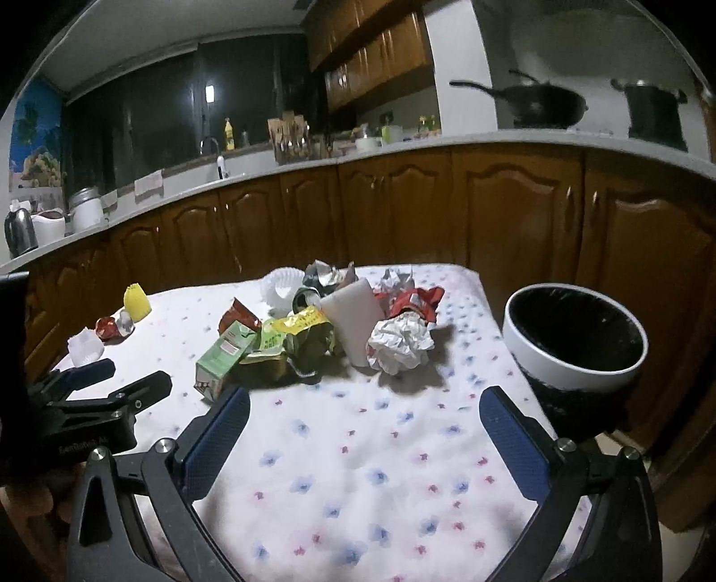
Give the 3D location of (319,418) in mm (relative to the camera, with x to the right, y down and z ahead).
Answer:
(-39, 99, 228)

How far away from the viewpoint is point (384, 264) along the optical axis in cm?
142.9

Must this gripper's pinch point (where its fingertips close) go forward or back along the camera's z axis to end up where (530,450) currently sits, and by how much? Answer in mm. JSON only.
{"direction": "back", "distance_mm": 63}

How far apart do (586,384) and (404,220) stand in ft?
3.46

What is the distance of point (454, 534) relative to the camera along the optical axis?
123 millimetres

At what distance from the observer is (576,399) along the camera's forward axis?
200mm

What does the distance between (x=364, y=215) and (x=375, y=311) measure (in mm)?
1248

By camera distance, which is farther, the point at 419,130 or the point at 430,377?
the point at 419,130

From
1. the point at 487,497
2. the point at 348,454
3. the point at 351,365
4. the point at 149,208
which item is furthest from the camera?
the point at 149,208

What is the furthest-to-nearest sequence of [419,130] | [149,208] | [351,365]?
[419,130]
[149,208]
[351,365]

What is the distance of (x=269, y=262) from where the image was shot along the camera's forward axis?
153.8 cm

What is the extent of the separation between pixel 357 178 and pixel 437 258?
2.186 feet

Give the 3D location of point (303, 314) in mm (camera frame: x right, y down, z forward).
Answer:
(-65, 7, 290)

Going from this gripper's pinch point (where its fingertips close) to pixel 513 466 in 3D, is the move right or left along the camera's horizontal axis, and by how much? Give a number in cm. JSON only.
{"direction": "right", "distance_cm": 5.1}

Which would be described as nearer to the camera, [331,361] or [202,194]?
[331,361]

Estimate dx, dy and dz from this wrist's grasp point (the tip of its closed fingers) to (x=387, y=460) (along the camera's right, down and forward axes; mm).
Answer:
(17, 78, 55)

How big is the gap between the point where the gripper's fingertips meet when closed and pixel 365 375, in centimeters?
15.0

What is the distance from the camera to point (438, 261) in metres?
1.05

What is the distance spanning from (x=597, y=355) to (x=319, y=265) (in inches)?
17.20

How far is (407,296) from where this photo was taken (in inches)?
11.05

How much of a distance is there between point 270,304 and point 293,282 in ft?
0.16

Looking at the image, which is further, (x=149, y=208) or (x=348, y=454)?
(x=149, y=208)

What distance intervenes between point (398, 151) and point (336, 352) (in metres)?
0.98

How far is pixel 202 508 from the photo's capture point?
0.463ft

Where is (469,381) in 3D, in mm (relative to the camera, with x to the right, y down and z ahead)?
(102, 72, 245)

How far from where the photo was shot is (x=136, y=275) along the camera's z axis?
115.6cm

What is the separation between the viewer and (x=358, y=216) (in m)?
1.50
